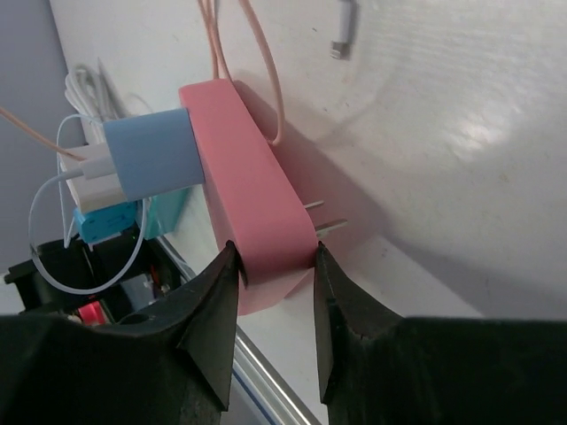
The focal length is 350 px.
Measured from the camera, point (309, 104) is seventeen centimetres away.
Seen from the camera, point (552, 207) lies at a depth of ten centimetres.
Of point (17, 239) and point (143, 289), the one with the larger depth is point (17, 239).
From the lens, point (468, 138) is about twelve centimetres away.
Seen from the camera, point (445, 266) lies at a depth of fourteen centimetres.
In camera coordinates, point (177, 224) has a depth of thirty-eight centimetres.
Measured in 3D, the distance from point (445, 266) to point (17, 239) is seventy-eight centimetres.
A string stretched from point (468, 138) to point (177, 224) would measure thirty-two centimetres.
